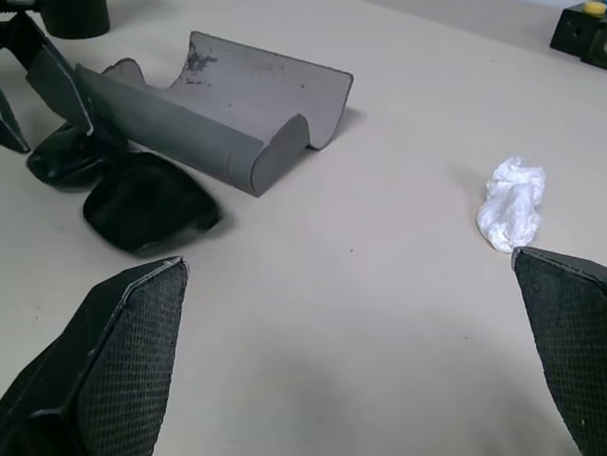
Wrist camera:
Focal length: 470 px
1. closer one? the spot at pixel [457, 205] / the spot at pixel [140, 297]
the spot at pixel [140, 297]
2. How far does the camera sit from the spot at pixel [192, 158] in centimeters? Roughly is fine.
~28 cm
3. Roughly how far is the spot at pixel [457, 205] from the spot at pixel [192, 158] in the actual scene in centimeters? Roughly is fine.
~16 cm
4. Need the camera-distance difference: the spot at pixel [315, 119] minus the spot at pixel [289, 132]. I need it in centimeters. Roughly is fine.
~5 cm
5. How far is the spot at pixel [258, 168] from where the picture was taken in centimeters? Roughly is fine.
~26 cm
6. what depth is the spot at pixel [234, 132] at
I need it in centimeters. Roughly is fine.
~26 cm
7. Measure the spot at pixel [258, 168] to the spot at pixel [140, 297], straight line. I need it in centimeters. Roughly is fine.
~19 cm
